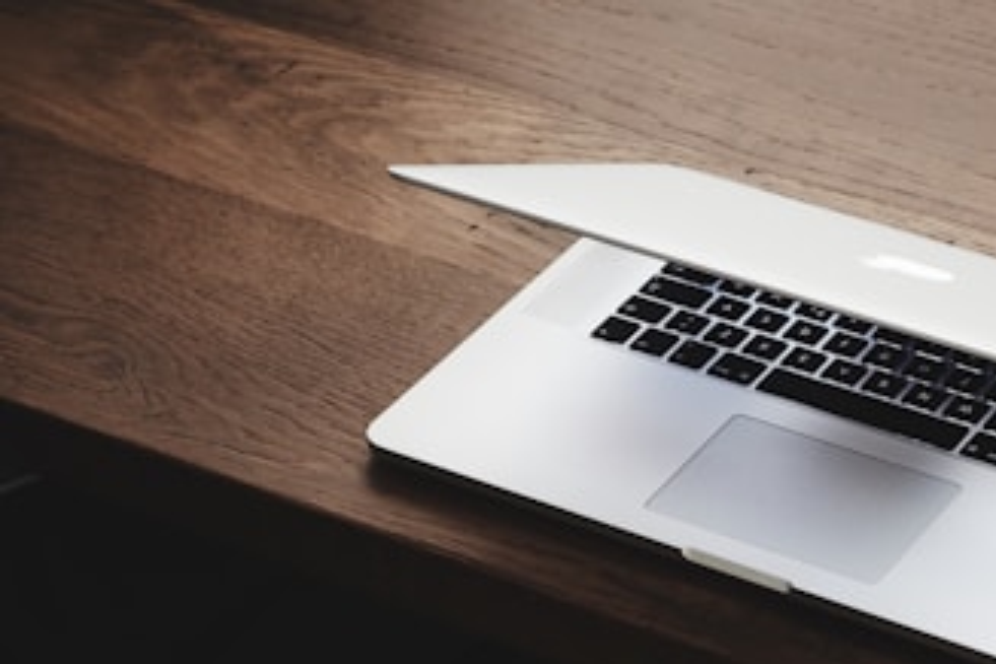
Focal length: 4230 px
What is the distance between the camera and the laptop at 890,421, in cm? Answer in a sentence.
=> From the viewpoint of this photo, the laptop at 890,421 is 164.3 centimetres away.
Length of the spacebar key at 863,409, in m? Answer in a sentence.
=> A ruler laid along the spacebar key at 863,409 would read about 0.083 metres.
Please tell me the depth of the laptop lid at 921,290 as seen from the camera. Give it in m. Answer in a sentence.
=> The distance from the camera to the laptop lid at 921,290 is 1.556 metres.
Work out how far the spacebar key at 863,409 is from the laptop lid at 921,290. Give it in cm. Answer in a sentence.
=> The vector from the spacebar key at 863,409 to the laptop lid at 921,290 has a length of 10.2 centimetres.
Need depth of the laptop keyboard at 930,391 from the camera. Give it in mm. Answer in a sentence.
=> The laptop keyboard at 930,391 has a depth from the camera of 1655 millimetres.
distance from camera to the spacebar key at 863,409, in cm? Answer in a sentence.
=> The spacebar key at 863,409 has a depth from the camera of 165.1 centimetres.
